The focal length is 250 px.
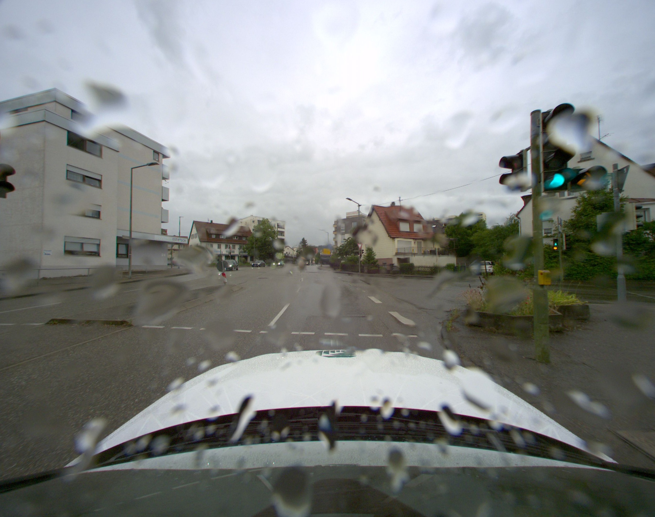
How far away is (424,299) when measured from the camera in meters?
9.47

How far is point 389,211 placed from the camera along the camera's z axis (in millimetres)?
34118

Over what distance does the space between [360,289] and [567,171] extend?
9.96 m

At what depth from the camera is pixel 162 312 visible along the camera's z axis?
6701 mm

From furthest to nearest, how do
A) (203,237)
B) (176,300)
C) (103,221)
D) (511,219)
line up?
(203,237), (511,219), (103,221), (176,300)

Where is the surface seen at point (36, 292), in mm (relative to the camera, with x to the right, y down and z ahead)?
(-13241, 1579, 10958)

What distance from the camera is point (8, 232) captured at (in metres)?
19.2

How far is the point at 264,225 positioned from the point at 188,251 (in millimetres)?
25282

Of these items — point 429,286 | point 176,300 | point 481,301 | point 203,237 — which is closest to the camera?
point 481,301

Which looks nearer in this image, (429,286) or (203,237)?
(429,286)

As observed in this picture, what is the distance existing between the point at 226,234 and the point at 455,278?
223 feet

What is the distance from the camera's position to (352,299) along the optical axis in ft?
31.2

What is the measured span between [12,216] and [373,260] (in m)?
32.1

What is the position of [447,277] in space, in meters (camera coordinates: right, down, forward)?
(10.10, 1.75, 21.39)

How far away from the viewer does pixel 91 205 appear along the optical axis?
2149 centimetres

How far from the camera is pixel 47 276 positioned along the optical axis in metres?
18.5

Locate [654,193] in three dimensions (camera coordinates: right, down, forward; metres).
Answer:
(21.67, -4.23, 16.47)

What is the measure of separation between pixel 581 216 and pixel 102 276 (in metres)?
37.3

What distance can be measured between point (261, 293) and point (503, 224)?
90.3ft

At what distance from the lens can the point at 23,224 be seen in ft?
61.8

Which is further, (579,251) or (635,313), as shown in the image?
(579,251)

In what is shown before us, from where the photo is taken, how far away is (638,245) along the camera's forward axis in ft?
49.6

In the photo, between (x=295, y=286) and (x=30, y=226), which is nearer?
(x=295, y=286)
